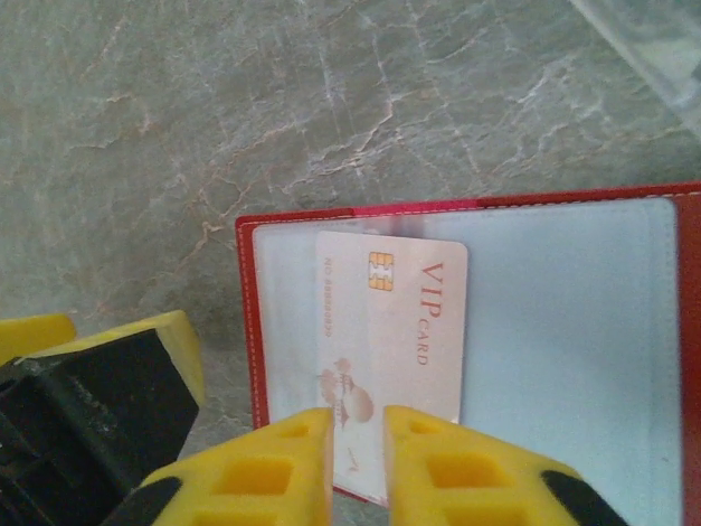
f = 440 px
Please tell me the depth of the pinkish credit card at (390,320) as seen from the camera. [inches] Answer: Roughly 5.4 inches from the viewpoint.
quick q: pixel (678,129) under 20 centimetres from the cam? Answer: yes
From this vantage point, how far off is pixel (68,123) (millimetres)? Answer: 266 millimetres from the camera.
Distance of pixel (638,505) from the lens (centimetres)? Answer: Depth: 10.6 centimetres.
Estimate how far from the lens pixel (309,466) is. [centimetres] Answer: That's 6.7 centimetres.
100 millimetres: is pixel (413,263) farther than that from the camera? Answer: yes
